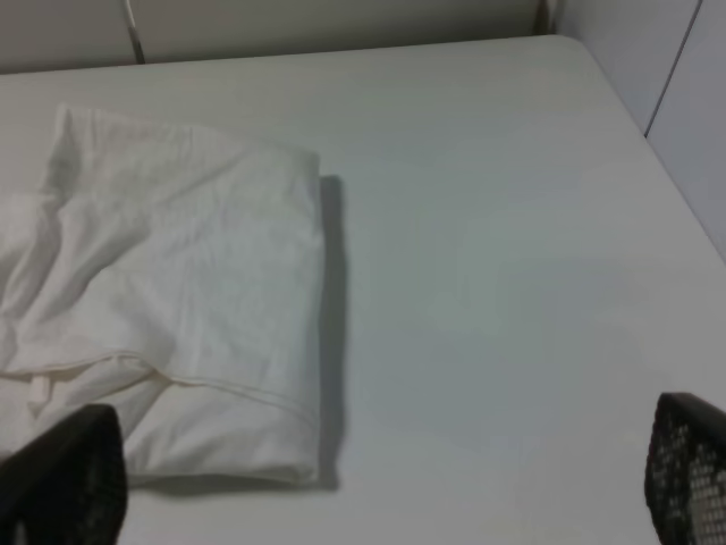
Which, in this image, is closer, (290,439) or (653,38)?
(290,439)

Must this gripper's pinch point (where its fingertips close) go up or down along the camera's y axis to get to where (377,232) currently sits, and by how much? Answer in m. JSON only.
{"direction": "up", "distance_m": 0.063}

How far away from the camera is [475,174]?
54.5 centimetres

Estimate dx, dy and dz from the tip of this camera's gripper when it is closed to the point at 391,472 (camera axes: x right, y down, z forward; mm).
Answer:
(12, 76, 253)

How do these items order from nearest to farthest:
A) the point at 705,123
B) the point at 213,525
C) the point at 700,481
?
1. the point at 700,481
2. the point at 213,525
3. the point at 705,123

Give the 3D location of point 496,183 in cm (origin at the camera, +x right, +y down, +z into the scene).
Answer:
(10.6, -7.3, 53.7)

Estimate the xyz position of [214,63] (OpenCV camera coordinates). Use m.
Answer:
(-0.141, -0.206, 0.662)

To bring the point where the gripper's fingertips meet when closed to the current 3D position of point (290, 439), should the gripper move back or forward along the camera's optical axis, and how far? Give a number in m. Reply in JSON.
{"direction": "forward", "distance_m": 0.238}

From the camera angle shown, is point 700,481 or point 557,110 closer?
point 700,481

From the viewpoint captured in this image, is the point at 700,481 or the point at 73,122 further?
the point at 73,122

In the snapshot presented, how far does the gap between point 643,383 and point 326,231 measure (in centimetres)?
23.6

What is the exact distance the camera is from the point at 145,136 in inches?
19.51

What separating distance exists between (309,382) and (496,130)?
0.31m

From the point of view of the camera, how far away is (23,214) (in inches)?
18.50

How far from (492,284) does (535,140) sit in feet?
0.56

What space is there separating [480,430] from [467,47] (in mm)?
424

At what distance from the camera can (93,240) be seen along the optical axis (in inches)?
17.65

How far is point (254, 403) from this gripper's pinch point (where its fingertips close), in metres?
0.25

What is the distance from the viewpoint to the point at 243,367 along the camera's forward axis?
0.38 metres

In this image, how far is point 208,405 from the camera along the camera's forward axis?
360mm

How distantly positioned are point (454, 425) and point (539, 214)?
0.20 m

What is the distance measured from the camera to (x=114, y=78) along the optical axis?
25.43 inches

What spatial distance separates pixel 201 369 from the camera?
1.239 ft

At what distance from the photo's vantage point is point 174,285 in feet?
1.39

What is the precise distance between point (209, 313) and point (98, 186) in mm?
143

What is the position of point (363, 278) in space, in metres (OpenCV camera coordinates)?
(0.002, 0.001, 0.470)

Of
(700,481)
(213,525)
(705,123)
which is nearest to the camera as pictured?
(700,481)
